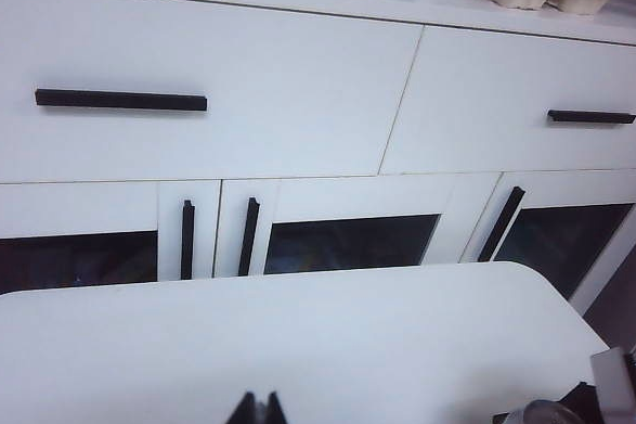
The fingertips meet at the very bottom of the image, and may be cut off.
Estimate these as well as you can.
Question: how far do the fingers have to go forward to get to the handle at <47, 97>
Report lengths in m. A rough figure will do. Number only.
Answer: 0.37

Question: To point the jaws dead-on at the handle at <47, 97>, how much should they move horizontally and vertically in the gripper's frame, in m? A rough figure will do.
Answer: left: 0.23, down: 0.04

